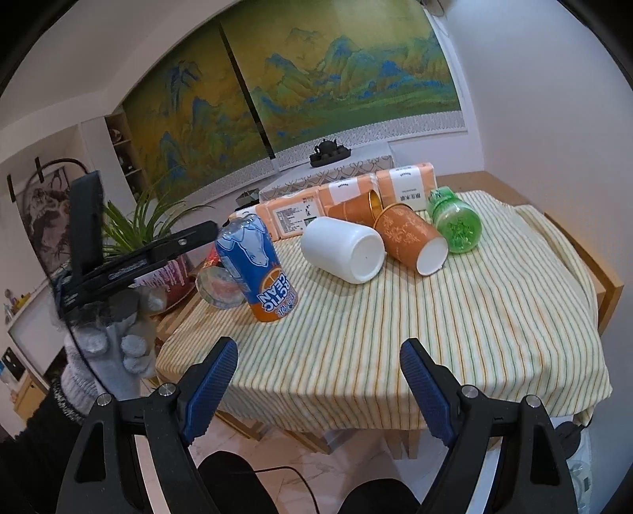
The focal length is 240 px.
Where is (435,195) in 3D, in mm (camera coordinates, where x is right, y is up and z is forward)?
(183, 121, 332)

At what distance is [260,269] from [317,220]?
4.44 inches

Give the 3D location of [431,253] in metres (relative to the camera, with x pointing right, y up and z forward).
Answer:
(0.130, 0.023, 0.258)

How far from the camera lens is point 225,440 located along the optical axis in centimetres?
90.0

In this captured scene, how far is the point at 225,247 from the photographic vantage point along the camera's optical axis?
25.3 centimetres

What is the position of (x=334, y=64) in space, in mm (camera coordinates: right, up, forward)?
(122, 1484, 1252)

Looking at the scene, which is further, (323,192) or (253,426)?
(253,426)

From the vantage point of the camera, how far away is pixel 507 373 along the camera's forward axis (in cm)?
14.0

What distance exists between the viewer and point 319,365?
0.225 meters

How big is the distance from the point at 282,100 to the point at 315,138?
41.2cm

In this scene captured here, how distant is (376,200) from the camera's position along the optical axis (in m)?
0.402

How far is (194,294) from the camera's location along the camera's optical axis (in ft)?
1.717

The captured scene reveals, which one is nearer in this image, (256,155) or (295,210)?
(295,210)

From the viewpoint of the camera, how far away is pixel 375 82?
1.282m

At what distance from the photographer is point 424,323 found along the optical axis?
22.2cm

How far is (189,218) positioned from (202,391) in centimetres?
266.2

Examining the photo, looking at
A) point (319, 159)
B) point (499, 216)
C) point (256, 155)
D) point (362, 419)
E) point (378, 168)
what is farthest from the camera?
point (256, 155)

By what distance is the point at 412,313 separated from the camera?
239 mm

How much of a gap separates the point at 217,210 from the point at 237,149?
651 mm

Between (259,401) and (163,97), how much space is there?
264.9 cm

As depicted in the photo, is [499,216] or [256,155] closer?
[499,216]

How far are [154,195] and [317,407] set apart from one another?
2899 millimetres

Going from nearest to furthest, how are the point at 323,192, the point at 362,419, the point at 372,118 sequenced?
the point at 362,419, the point at 323,192, the point at 372,118
